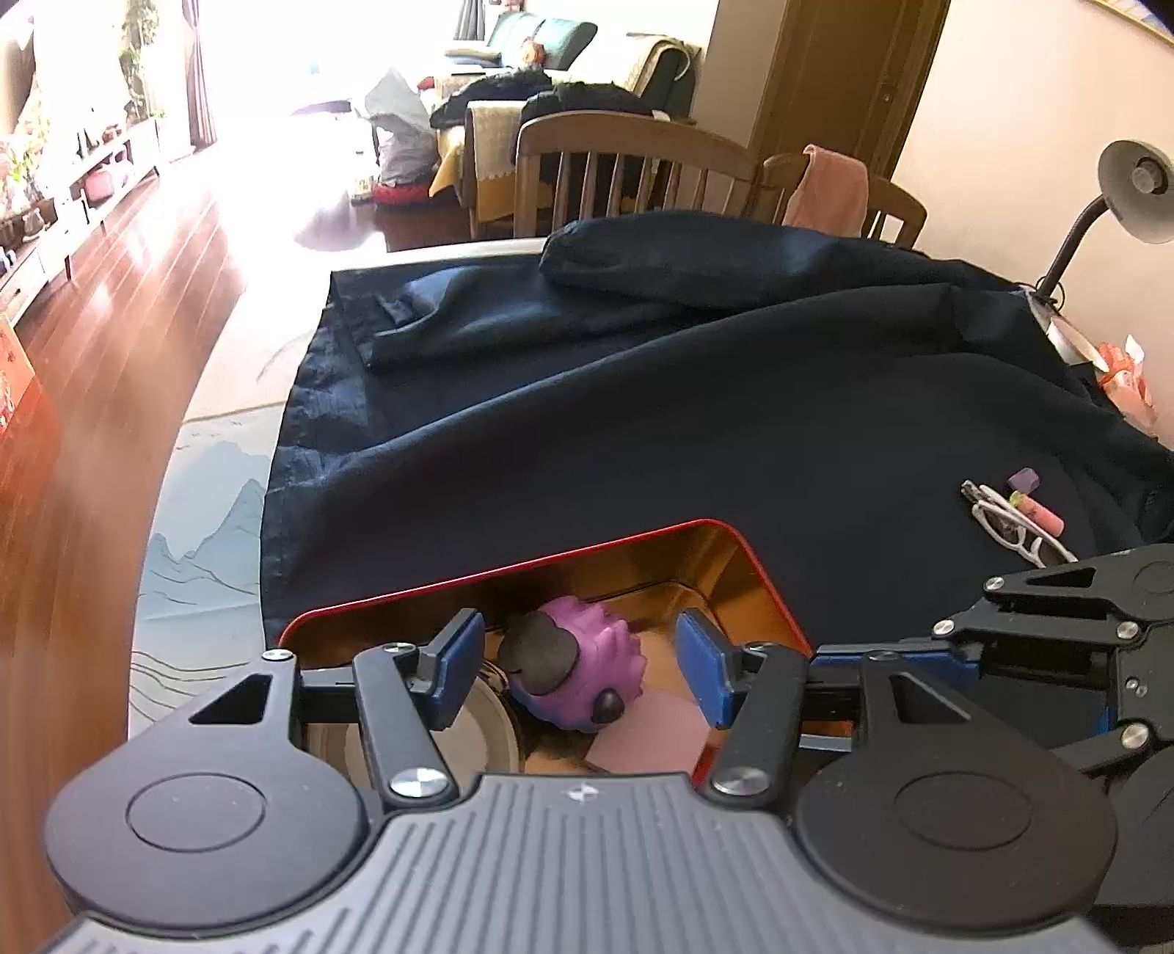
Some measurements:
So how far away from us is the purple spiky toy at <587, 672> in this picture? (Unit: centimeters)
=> 18.1 cm
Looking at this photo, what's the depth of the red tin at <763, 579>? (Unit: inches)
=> 8.1 in
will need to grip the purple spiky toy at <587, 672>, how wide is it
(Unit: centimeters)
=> 5.0 cm
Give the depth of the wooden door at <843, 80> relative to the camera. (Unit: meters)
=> 1.669 m
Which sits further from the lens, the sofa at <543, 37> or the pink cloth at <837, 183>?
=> the sofa
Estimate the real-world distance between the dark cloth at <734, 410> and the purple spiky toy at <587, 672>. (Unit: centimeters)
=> 21.9 cm
